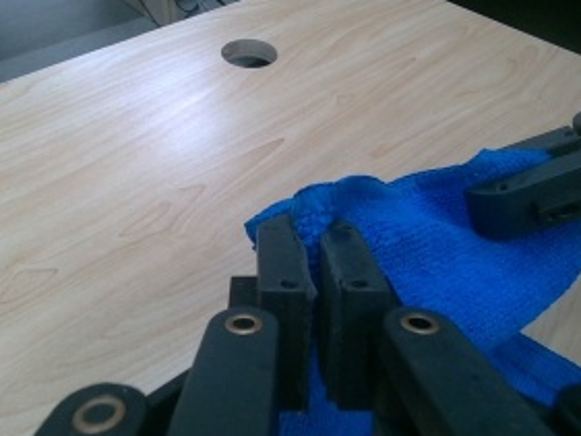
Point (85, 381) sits 7.6 in from the camera.
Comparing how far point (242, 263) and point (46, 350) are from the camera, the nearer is point (46, 350).
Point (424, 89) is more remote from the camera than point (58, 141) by 3.5 in.
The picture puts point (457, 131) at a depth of 13.7 in.
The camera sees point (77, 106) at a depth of 12.7 in.
